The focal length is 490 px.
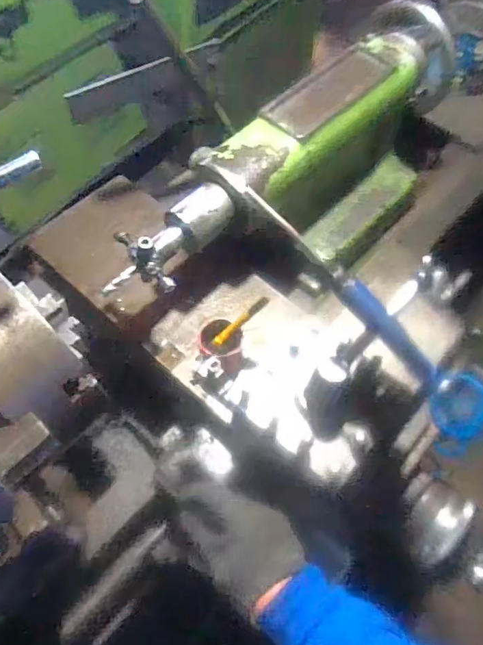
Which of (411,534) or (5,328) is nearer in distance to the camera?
(5,328)

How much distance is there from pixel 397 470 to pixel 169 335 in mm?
362

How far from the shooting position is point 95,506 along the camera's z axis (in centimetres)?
81.2

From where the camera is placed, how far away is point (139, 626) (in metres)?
0.951

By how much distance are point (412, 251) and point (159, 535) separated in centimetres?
80.8

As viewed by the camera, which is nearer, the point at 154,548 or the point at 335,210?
the point at 154,548

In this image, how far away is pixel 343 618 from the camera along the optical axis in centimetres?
43.9

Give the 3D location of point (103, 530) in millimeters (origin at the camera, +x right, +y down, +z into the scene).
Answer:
(-227, 341, 808)

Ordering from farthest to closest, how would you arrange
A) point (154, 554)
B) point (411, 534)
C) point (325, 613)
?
1. point (154, 554)
2. point (411, 534)
3. point (325, 613)

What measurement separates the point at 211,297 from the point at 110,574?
0.431m

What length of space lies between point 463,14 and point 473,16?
0.032 m

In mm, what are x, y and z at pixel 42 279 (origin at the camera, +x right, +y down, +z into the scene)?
(-354, -77, 871)

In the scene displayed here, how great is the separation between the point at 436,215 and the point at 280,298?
545 millimetres

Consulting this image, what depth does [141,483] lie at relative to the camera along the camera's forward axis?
82.6 cm

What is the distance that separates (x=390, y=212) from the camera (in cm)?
88.8

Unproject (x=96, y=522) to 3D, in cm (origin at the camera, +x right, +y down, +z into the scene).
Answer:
(-23.9, 32.9, 80.8)

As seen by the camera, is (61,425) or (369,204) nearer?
(61,425)

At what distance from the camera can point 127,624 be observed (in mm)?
945

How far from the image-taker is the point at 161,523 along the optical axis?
2.437ft

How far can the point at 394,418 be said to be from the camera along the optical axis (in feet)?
2.024

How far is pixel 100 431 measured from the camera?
822mm

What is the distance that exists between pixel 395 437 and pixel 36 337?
0.436 m

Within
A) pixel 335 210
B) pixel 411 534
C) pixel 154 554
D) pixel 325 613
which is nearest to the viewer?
pixel 325 613
